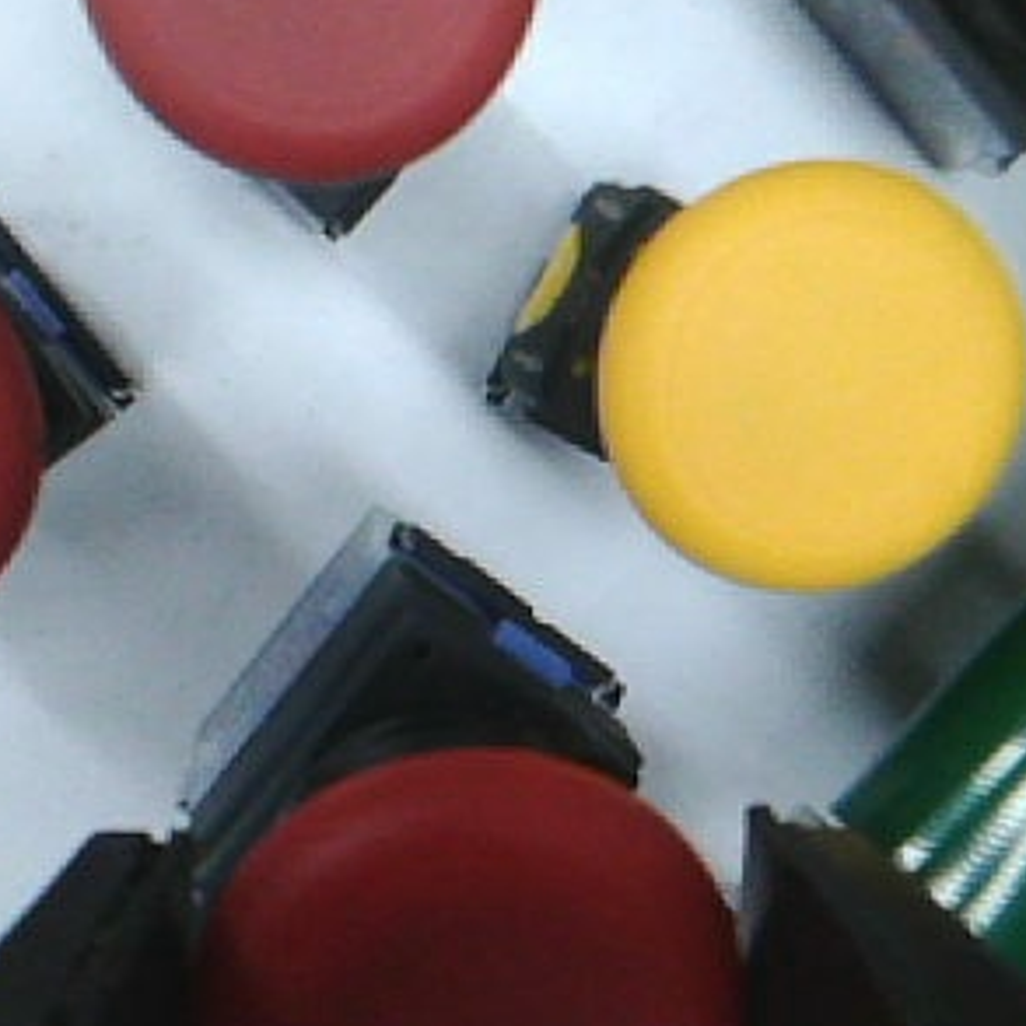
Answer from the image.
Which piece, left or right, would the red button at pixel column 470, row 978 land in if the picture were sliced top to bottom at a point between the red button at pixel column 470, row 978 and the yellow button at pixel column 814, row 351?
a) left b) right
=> a
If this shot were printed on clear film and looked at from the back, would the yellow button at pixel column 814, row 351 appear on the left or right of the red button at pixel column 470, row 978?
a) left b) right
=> a
